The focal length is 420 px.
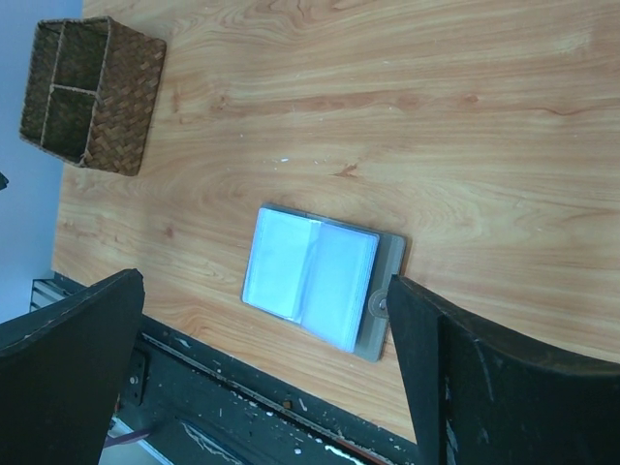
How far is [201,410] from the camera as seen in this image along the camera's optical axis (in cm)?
46.2

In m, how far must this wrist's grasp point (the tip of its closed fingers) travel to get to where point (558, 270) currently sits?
0.21

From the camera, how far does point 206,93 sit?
488 millimetres

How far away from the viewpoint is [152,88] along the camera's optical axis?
54.2 cm

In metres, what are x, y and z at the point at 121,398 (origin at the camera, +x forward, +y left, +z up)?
(0.549, 0.258, -0.227)

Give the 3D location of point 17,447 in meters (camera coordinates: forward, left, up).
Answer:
(0.076, 0.056, -0.041)

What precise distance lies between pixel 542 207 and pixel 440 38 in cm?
15.0

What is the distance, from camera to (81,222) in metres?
0.66

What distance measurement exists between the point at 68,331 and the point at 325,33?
372 millimetres

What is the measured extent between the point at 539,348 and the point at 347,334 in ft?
0.84

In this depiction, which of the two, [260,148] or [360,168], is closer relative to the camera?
[360,168]

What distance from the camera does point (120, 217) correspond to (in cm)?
58.8

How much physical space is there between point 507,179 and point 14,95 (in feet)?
2.56

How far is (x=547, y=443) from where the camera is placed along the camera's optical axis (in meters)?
0.06

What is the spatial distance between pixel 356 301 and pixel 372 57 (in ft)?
0.68

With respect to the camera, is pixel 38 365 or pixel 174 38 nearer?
pixel 38 365

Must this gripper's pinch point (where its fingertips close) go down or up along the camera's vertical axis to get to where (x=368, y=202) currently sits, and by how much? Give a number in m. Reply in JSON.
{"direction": "up", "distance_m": 0.042}

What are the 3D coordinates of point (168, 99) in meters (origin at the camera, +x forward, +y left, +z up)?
(0.534, 0.188, 0.176)

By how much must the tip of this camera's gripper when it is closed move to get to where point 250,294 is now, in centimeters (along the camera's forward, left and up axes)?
(25.4, 4.2, -4.3)

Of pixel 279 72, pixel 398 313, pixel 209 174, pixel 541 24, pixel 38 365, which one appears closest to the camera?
pixel 38 365

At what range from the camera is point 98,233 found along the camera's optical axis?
625 mm

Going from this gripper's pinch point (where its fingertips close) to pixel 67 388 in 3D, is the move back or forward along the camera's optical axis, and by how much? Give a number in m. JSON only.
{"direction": "back", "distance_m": 0.055}

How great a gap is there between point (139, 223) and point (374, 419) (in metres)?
0.40

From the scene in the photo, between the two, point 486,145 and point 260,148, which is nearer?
point 486,145

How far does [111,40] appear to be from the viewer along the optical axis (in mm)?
483

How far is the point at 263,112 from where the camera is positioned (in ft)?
1.42

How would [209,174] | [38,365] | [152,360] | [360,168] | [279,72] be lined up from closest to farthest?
[38,365]
[360,168]
[279,72]
[209,174]
[152,360]
